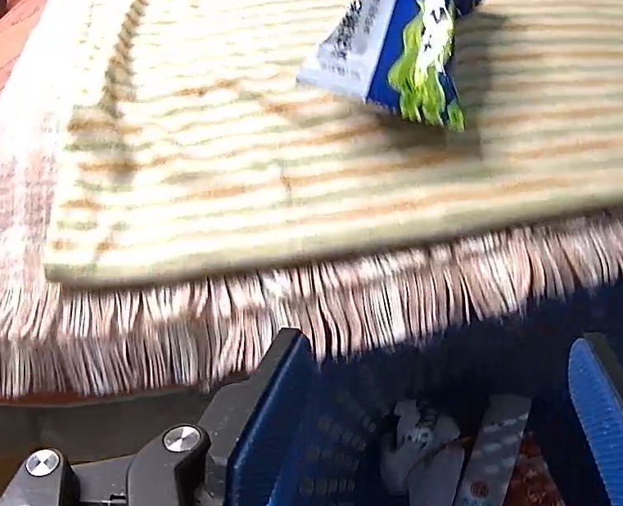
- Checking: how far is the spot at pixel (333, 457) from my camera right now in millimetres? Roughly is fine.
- 283 mm
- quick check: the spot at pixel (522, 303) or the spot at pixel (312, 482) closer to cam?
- the spot at pixel (522, 303)
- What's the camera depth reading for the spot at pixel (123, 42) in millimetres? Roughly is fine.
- 225 mm
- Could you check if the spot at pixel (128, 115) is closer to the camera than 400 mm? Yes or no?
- yes
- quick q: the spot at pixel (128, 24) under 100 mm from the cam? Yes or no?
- no
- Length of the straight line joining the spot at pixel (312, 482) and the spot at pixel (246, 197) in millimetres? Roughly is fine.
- 149 mm
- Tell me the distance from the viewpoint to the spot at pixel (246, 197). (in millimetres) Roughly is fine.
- 190 mm
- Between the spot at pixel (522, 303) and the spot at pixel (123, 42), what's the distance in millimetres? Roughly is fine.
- 217 mm
